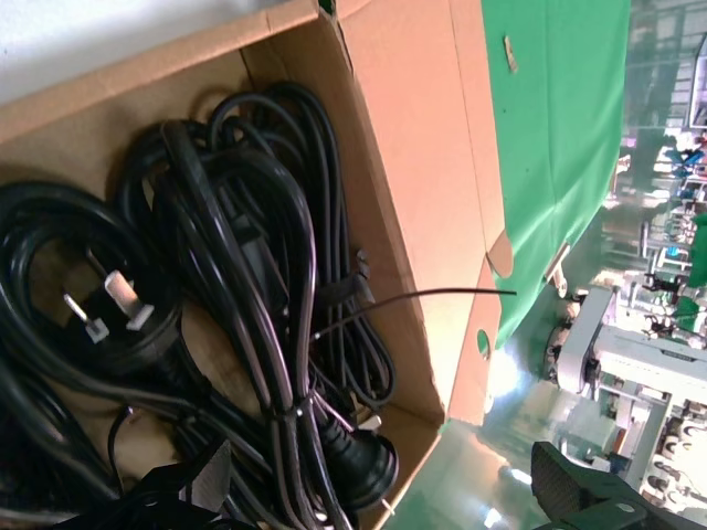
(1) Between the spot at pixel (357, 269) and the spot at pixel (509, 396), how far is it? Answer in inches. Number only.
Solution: 116.7
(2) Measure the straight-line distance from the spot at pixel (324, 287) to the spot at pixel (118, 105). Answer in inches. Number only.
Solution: 4.4
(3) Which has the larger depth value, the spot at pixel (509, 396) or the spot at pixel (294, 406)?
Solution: spot at pixel (509, 396)
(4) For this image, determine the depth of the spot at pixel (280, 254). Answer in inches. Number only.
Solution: 6.7
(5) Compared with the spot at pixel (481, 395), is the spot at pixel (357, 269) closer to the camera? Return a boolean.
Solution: true
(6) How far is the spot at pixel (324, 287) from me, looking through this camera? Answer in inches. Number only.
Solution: 8.2
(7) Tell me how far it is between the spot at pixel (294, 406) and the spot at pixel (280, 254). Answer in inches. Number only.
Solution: 2.4
